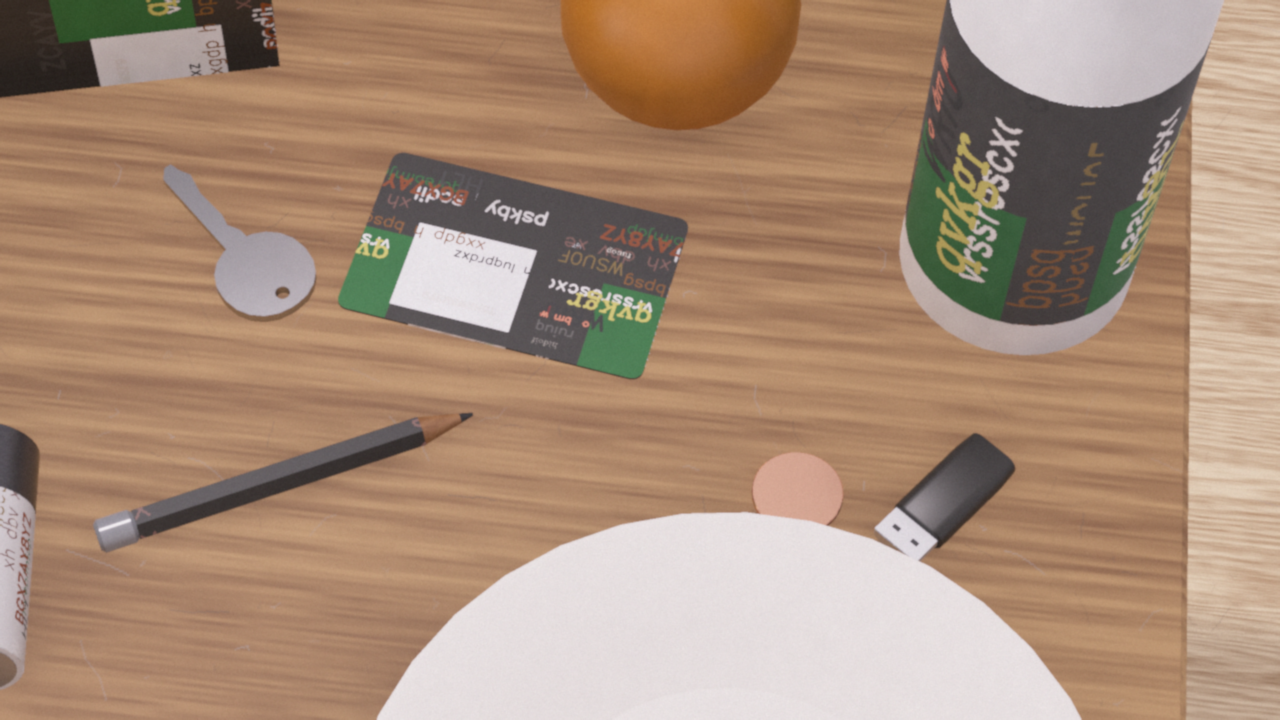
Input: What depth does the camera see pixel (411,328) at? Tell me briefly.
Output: Roughly 74 cm from the viewpoint.
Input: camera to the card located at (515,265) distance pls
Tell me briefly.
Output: 75 cm, roughly.
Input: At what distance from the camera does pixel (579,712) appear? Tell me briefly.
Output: 68 cm from the camera.
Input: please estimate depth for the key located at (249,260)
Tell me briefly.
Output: Estimated at 75 cm.
